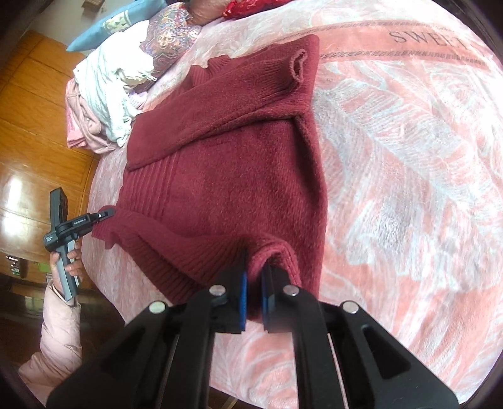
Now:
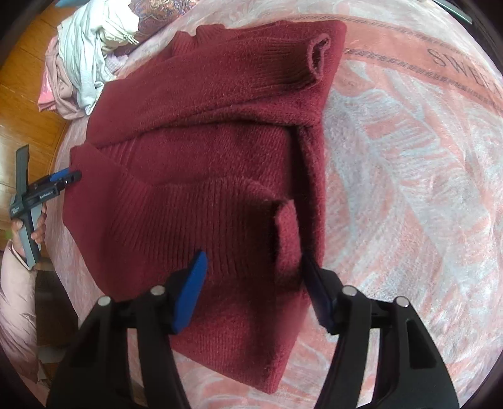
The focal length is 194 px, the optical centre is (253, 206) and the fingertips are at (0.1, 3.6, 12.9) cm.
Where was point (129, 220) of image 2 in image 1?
[179, 213]
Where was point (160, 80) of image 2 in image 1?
[189, 105]
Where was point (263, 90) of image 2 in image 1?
[268, 98]
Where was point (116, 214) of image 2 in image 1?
[167, 211]
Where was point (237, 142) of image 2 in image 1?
[257, 136]
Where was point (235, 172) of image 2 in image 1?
[259, 154]
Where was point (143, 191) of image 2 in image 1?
[190, 188]
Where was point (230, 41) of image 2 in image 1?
[237, 68]
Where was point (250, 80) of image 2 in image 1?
[257, 93]
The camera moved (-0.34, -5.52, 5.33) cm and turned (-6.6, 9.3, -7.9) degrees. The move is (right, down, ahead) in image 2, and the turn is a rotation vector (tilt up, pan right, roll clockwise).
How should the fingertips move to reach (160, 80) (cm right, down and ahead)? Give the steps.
In image 1: (189, 105)
Lens distortion: too large to triangulate
Depth ≈ 20.4 cm
Right of the camera ≈ -12.9 cm
Down from the camera ≈ -17.6 cm
From the fingertips = (right, down, depth) - fingertips = (-12.9, -17.6, 20.4) - (0.1, 3.6, 12.9) = (-13.0, -21.2, 7.5) cm
Between the fingers? no
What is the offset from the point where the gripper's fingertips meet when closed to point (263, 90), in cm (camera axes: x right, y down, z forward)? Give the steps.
In image 1: (268, 98)
Lens distortion: too large to triangulate
Depth ≈ 13.6 cm
Right of the camera ≈ 0.9 cm
Down from the camera ≈ -9.3 cm
From the fingertips = (right, down, depth) - fingertips = (0.9, -9.3, 13.6) - (0.1, 3.6, 12.9) = (0.8, -12.9, 0.7) cm
Between the fingers? no
